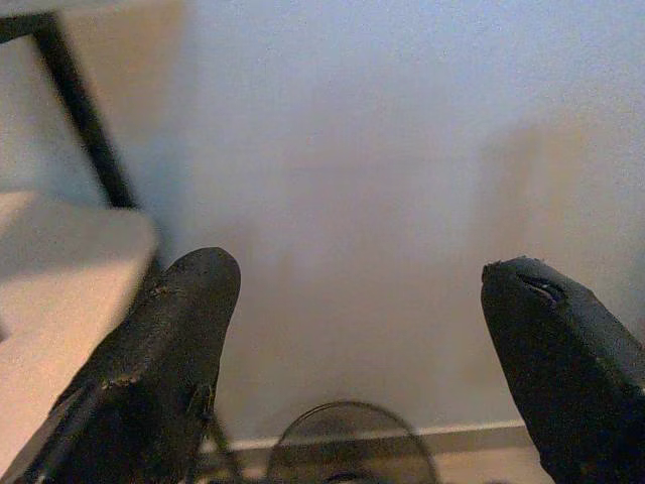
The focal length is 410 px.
When pixel x=175, y=401 and pixel x=552, y=162 are compared by distance to the camera, the closer is pixel x=175, y=401.
Along the camera's viewing axis, pixel x=325, y=98 is 15.5 inches out.
The scene depth at pixel x=546, y=400 is 2.9 inches.
From where the picture was taken, pixel x=410, y=141 is about 16.8 inches away.
